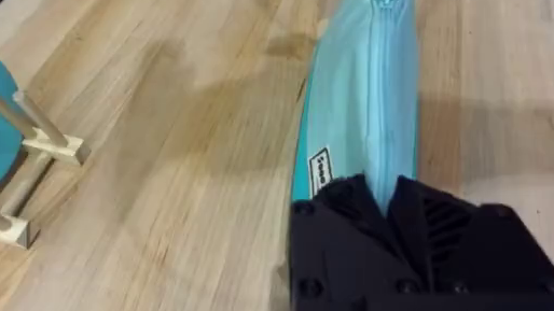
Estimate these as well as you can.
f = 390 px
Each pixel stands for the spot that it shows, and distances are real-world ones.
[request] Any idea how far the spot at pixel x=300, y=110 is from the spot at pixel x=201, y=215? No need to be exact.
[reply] 12 centimetres
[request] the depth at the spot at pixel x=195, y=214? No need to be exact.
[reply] 28 centimetres
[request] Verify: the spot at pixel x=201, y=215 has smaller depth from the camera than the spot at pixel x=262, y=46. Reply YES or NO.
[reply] YES
